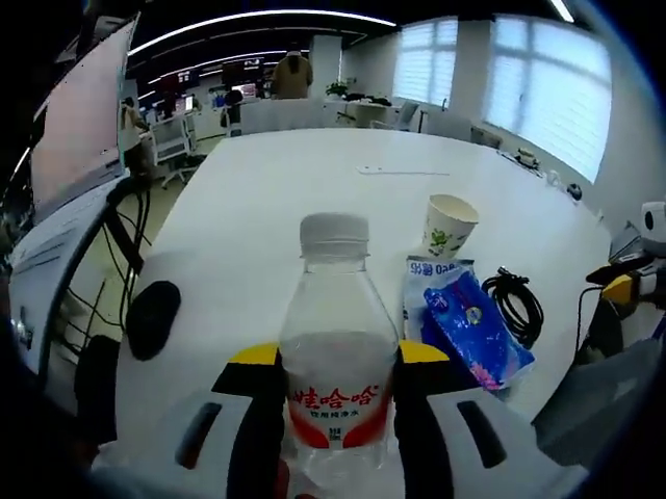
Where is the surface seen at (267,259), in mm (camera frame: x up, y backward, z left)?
(-15, -276, 93)

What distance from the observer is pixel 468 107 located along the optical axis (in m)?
2.152

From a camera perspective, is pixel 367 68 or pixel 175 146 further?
pixel 367 68

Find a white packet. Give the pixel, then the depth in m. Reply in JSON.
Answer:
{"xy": [429, 279], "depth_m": 0.241}

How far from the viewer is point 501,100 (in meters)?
1.647

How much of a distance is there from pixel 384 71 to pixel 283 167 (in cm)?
484.4

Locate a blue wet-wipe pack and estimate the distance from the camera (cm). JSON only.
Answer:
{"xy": [470, 331], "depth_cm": 17.4}

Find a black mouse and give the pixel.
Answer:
(152, 317)

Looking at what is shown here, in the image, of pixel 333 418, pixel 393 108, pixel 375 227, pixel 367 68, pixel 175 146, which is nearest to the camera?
pixel 333 418

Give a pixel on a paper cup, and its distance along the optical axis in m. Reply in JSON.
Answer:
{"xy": [449, 225], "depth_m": 0.239}

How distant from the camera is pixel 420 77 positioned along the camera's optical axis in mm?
2766

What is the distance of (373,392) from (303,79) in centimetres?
285.1

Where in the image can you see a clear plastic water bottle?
(336, 343)

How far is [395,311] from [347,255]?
0.562 feet

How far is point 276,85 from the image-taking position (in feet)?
6.587

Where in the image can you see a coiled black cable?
(516,301)

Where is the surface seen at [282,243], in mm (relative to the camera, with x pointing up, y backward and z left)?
(5, -301, 80)

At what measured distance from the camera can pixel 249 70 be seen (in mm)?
2171

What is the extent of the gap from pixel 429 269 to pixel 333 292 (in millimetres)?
202

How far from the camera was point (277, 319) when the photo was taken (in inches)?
8.29

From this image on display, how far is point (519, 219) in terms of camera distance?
41.3cm

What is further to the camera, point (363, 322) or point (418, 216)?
point (418, 216)

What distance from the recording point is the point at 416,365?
0.253 feet
